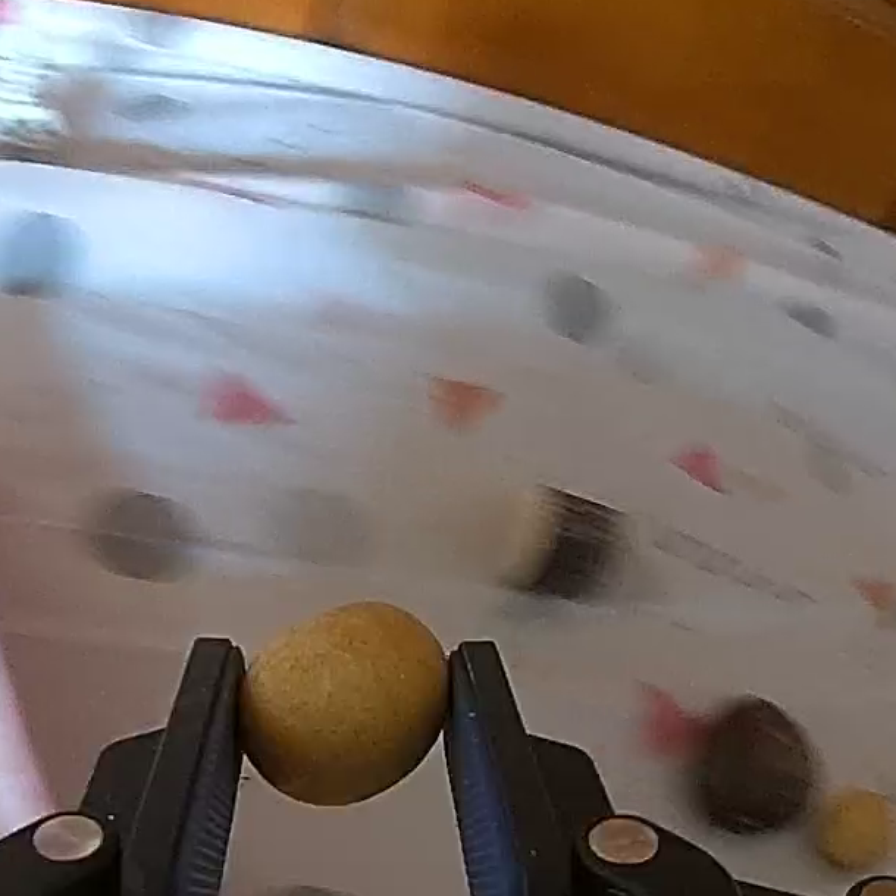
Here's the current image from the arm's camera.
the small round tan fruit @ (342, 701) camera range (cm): 10
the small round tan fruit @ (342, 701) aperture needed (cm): 3
